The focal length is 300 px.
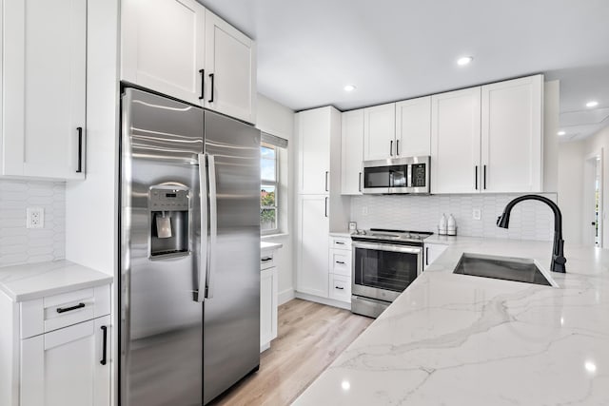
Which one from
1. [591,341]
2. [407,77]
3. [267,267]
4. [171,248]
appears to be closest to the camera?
[591,341]

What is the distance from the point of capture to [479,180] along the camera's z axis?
10.0 ft

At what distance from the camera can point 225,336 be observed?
189cm

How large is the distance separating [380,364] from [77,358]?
4.83ft

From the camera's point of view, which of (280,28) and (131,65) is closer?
(131,65)

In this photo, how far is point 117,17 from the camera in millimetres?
1445

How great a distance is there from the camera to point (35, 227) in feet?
5.70

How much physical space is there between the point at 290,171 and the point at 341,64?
5.11ft

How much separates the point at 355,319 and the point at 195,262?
7.18ft

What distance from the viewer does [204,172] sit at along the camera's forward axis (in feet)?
5.49

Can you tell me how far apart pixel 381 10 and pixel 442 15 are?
42cm

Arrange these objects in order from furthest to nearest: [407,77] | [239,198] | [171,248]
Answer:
[407,77] > [239,198] > [171,248]

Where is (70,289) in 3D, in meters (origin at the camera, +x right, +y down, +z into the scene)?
(-1.04, 0.38, 1.33)

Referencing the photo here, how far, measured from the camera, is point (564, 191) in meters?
5.29

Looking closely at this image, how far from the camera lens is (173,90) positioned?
168 centimetres

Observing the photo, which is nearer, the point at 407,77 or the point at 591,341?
the point at 591,341

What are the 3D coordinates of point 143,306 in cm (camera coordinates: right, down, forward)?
(-79, 51, 148)

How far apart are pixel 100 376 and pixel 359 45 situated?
8.61 ft

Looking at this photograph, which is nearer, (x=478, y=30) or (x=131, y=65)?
(x=131, y=65)

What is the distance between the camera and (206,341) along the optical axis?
176 centimetres

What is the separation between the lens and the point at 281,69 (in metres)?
2.76

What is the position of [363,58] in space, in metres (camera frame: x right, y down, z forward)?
(0.49, -1.22, 2.54)

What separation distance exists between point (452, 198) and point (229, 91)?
2.76m
